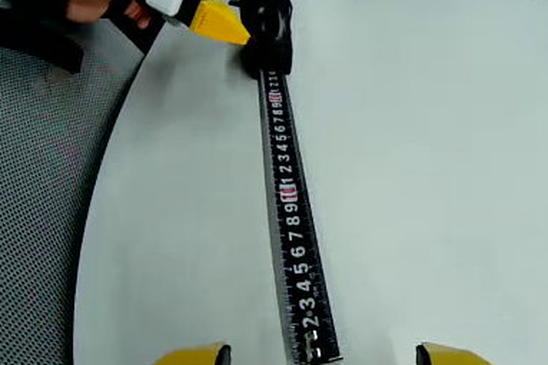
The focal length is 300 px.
[request] Quick check: width of the blade?
A. 1.0 inches
B. 1.6 inches
C. 0.4 inches
D. 0.6 inches
[reply] A
[request] distance between the blade seen at (291, 212) and the case seen at (268, 25)?
A. 14.3 inches
B. 63.5 inches
C. 30.1 inches
D. 6.8 inches
[reply] D
[request] For this photo, is the case or the blade closer to the camera?
A. the case
B. the blade
[reply] B
